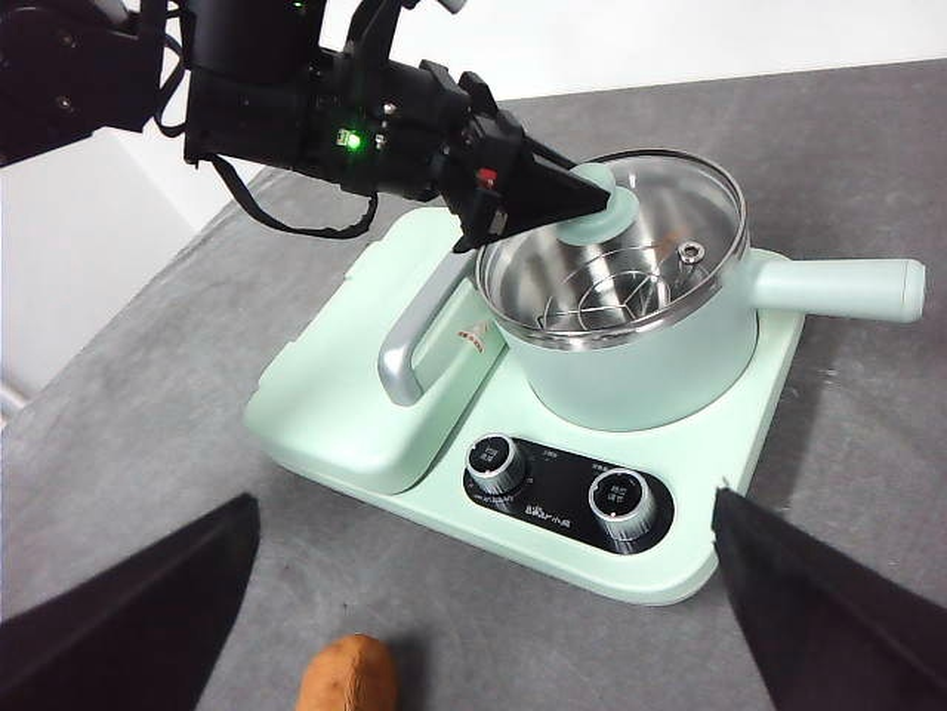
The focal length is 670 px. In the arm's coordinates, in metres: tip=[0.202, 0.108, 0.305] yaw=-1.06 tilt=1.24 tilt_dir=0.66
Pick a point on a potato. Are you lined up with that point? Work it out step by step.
Potato: pixel (351, 674)
Where the gripper would land if it went straight down: below the image
Error right in the image ≈ -0.178 m
Error up in the image ≈ 0.086 m
Image right, in the arm's axes = (cos(yaw), sin(yaw)) = (cos(-1.06), sin(-1.06)) = (0.489, -0.872)
Image up, in the arm's axes = (-sin(yaw), cos(yaw)) = (0.872, 0.489)
Move = error right × image right + error up × image up = -0.178 × (0.489, -0.872) + 0.086 × (0.872, 0.489) = (-0.012, 0.197) m
Goal = tip + move = (0.202, 0.108) + (-0.012, 0.197) = (0.190, 0.305) m
Distance to move = √((-0.012)² + 0.197²) = 0.197 m
Lined up (within 0.02 m)? 0.197 ≥ 0.02, so no
